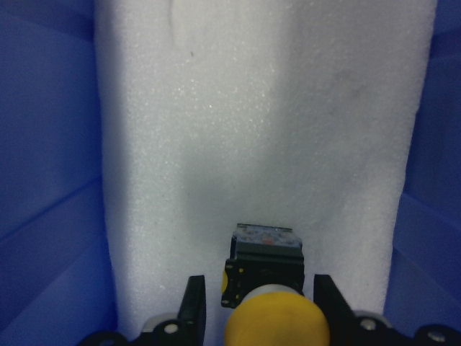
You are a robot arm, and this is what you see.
Question: How far is the yellow cap from the end of the gripper fingers in inches? Return JSON.
Answer: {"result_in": 1.7}

